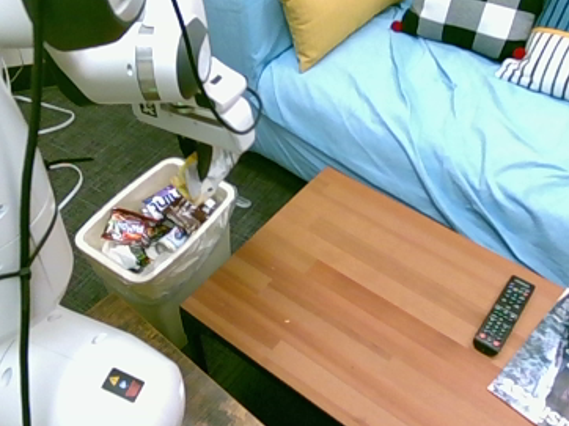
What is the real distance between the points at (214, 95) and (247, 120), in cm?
7.2
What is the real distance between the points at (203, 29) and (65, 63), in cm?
17.5
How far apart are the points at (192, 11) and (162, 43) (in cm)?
8.4
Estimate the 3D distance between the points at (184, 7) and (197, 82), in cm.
9.5
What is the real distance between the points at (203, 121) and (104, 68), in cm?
20.2
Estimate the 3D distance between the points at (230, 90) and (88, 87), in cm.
19.7
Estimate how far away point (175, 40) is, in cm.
71.5
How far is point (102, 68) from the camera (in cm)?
72.0
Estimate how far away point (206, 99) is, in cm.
83.5
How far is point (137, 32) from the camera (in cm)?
72.4
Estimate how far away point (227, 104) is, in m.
0.843
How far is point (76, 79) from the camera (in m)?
0.719
